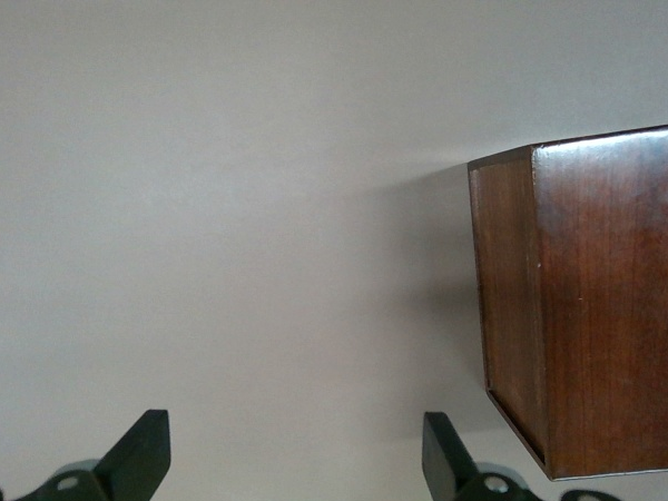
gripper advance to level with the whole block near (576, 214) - 0.247 metres
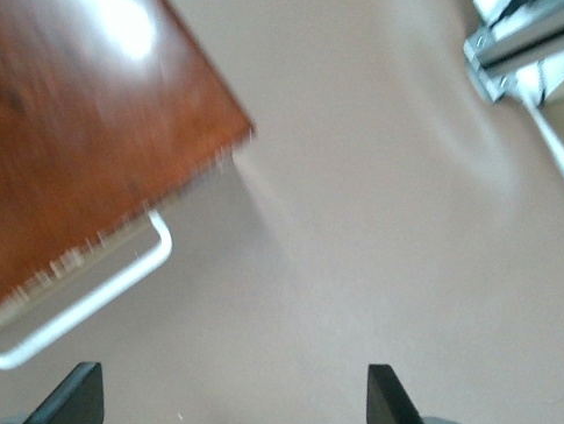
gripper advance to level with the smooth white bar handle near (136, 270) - 0.332 metres
